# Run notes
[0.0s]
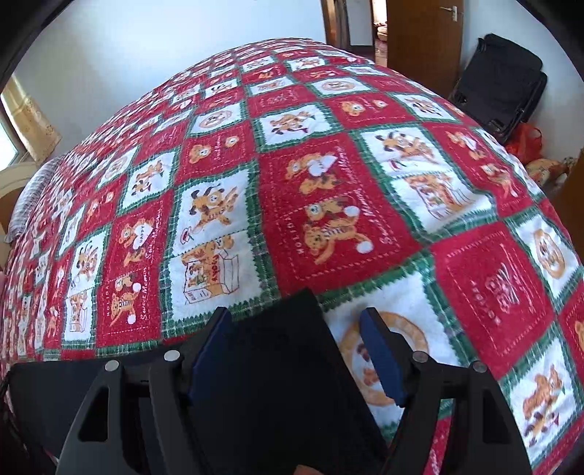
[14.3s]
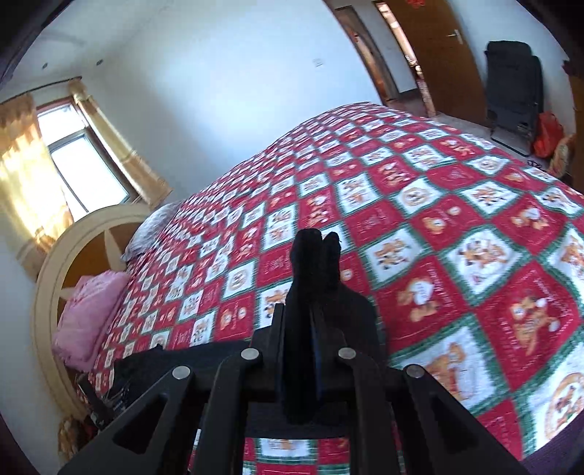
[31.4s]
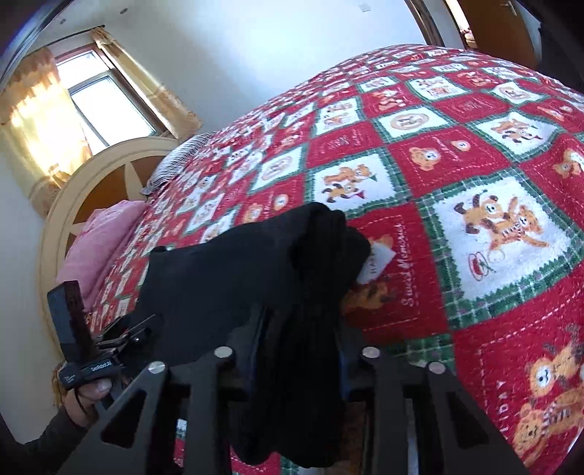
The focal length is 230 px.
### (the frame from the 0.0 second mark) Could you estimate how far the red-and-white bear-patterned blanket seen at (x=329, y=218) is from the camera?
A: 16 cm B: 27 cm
A

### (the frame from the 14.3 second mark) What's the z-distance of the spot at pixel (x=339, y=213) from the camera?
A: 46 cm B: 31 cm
A

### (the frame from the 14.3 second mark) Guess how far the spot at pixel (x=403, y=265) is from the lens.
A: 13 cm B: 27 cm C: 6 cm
B

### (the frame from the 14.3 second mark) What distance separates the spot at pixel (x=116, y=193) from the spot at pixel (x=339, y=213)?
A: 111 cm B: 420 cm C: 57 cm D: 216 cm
D

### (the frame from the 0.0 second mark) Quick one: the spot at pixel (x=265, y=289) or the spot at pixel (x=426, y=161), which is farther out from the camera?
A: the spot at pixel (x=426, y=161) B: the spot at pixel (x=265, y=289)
A

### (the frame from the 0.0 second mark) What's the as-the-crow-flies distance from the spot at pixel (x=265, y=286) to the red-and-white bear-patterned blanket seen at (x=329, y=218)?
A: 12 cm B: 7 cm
B

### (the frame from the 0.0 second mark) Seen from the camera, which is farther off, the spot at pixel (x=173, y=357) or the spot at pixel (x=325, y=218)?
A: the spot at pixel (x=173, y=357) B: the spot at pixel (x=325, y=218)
B

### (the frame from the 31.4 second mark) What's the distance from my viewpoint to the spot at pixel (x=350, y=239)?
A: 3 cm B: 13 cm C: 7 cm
B

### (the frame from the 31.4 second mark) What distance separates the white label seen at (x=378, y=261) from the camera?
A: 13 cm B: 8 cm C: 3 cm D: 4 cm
A

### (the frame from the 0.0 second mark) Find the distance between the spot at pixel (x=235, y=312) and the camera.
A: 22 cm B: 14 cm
B

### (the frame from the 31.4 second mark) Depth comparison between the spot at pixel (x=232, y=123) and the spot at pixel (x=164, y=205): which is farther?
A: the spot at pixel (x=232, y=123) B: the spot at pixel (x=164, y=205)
A

